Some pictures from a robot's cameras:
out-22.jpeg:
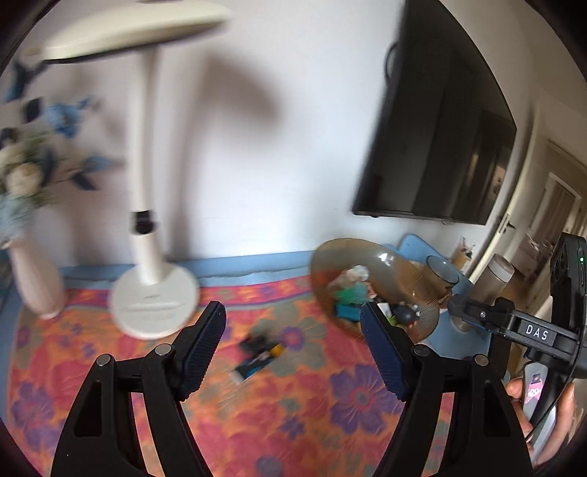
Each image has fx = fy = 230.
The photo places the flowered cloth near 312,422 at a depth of 220mm.
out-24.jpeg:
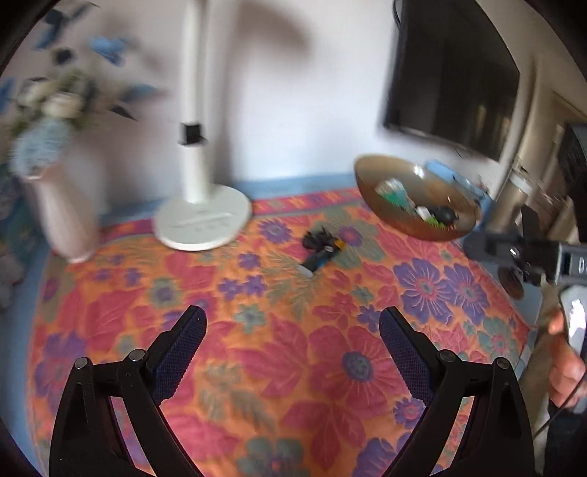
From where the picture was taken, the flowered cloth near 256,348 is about 204mm away.
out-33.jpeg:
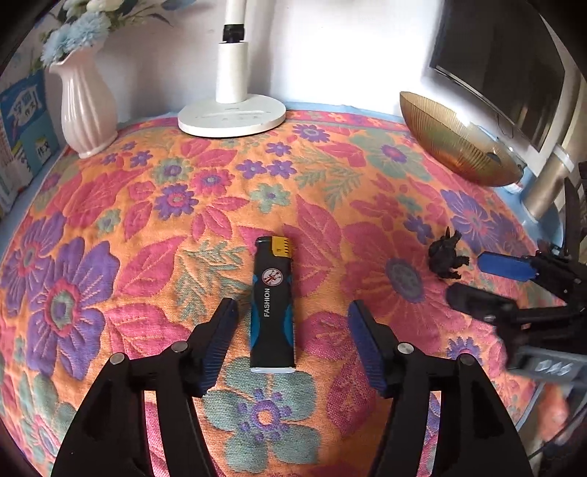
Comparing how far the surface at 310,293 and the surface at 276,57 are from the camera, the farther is the surface at 276,57.
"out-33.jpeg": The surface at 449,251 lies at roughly 145mm from the camera.
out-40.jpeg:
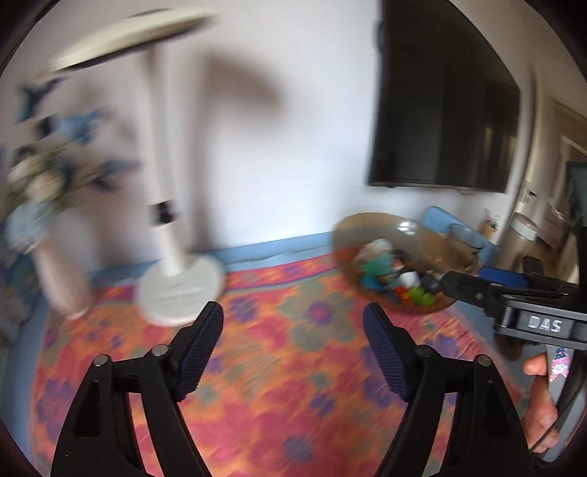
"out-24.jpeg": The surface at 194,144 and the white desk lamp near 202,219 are 113mm apart.
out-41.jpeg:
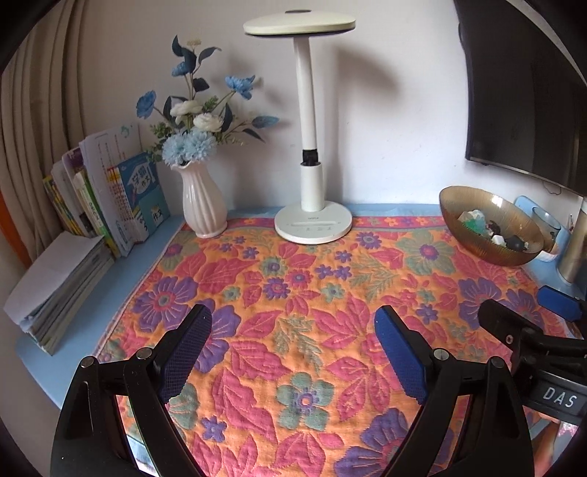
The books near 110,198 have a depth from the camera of 384mm.
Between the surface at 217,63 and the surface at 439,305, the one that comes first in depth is the surface at 439,305.
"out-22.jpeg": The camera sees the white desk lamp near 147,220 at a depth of 274mm.
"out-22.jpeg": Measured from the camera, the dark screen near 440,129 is 359mm away.
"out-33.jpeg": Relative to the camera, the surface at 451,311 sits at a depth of 132mm.
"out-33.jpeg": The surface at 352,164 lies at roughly 233mm from the camera.
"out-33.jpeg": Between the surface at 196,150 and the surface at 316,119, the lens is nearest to the surface at 196,150.
